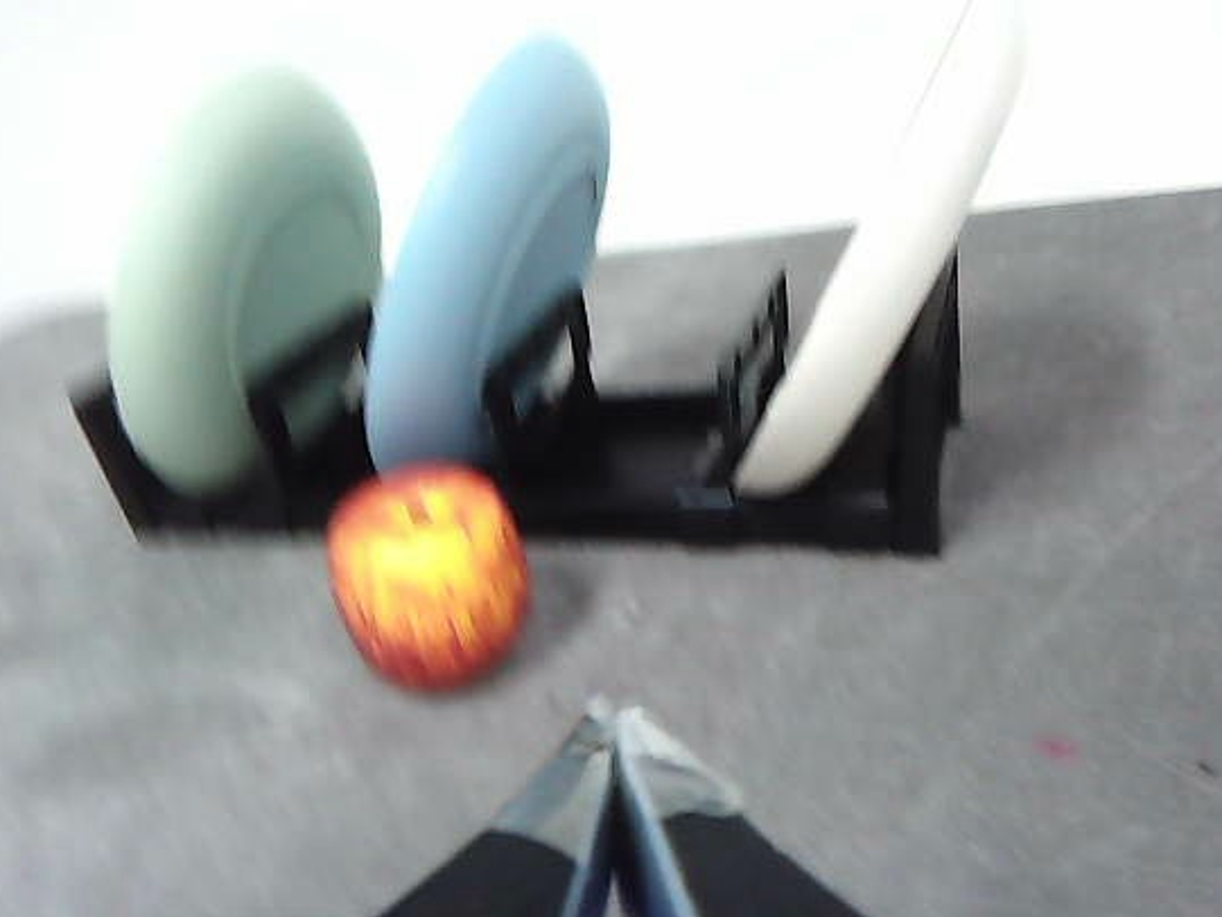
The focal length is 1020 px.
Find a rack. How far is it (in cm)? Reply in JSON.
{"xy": [644, 464], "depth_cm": 48.0}
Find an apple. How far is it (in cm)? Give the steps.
Position in the image: (430, 577)
Edge pixels: (395, 473), (466, 685)
Span in the image = √((466 - 395)² + (685 - 473)²) = 224 px
Actual span ≈ 8.1 cm
Depth = focal length × actual span / span in the image = 1020 × 8.1 / 224 = 36.9 cm
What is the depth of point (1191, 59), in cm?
62.0
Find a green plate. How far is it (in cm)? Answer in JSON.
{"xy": [240, 272], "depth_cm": 42.2}
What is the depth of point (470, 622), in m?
0.347
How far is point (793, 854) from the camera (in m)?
0.277
